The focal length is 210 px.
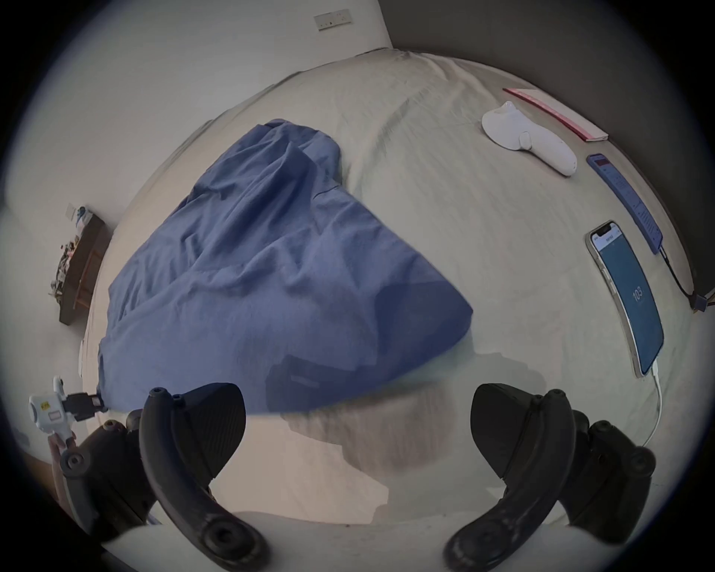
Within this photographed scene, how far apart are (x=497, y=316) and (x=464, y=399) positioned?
0.056 m

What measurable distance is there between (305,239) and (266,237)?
1.80 inches

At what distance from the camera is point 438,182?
16.9cm

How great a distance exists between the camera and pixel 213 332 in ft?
0.520

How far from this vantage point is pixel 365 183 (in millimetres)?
188

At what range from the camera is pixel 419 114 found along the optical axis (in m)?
0.228

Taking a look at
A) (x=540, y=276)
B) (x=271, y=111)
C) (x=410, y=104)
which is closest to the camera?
(x=540, y=276)

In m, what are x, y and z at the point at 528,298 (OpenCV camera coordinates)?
(0.117, 0.008, 0.114)

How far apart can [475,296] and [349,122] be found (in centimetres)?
29.6

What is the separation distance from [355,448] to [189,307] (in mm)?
205

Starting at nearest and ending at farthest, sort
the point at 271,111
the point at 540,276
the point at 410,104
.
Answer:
the point at 540,276 < the point at 410,104 < the point at 271,111

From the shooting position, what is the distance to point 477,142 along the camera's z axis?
0.599ft

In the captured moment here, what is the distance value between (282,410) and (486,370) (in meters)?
0.134

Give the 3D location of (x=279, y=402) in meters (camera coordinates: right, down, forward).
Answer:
(-0.053, 0.079, 0.124)

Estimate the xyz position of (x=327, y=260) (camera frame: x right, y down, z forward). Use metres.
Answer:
(-0.021, -0.018, 0.145)

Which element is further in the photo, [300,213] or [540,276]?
[300,213]

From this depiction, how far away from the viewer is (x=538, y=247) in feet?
0.406

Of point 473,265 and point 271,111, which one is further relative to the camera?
point 271,111

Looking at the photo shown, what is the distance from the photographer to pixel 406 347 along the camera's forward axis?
0.389 ft

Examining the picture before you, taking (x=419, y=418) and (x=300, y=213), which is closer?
(x=419, y=418)

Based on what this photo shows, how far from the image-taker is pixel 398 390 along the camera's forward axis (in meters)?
0.116

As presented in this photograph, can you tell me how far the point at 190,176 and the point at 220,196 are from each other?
12.42 inches

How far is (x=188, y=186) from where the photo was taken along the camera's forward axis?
351mm
